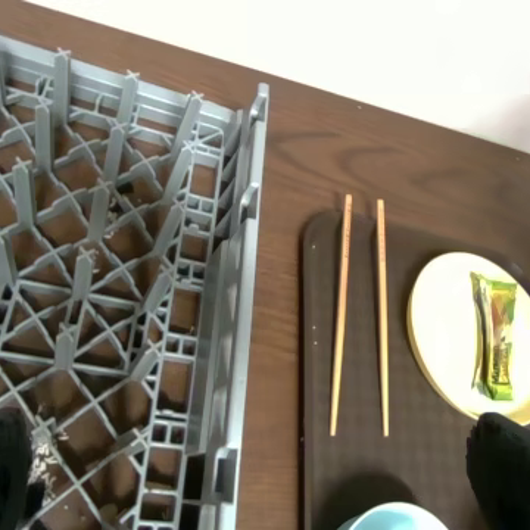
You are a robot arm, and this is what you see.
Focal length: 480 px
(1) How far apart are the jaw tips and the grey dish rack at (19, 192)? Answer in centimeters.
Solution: 30.5 centimeters
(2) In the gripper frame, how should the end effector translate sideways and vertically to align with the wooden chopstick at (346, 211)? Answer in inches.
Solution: right by 3.9 inches, down by 3.8 inches
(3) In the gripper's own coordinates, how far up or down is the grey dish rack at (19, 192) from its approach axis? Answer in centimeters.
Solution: down by 3.0 centimeters
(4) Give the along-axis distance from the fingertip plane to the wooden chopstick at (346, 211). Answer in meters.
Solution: 0.402 meters
